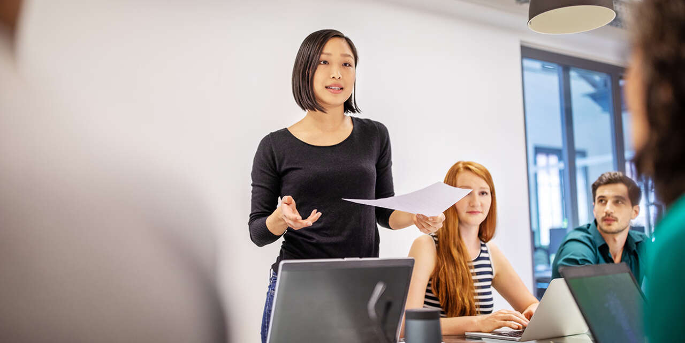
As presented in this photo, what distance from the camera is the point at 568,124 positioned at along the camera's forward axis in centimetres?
457

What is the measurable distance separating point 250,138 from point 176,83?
0.48 metres

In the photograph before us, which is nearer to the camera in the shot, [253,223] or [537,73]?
[253,223]

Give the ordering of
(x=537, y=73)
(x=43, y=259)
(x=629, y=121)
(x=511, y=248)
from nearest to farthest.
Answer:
(x=629, y=121), (x=43, y=259), (x=511, y=248), (x=537, y=73)

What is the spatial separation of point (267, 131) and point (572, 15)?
1648 millimetres

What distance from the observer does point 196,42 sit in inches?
112

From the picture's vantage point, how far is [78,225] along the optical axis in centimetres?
248

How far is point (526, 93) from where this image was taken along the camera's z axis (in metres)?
5.77

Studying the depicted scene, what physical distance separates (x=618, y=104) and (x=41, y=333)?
4782 millimetres

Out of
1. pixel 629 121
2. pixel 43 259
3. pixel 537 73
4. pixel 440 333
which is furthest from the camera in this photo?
pixel 537 73

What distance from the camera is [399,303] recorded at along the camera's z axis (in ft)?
4.32

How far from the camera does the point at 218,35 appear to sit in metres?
2.93

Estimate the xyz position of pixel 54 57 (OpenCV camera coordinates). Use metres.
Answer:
(-1.32, -0.52, 2.49)

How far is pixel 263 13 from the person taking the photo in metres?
3.08

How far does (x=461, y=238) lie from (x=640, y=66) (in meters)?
1.68

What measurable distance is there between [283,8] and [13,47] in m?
1.40

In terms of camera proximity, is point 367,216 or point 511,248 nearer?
point 367,216

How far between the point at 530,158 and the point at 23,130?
3.53m

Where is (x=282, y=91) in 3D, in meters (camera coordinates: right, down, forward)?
(-0.34, -0.46, 3.11)

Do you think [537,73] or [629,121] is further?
[537,73]

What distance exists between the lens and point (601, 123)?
200 inches

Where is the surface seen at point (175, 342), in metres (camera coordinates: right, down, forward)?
(-0.82, 0.84, 2.65)

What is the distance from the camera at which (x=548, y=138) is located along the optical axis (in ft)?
18.6
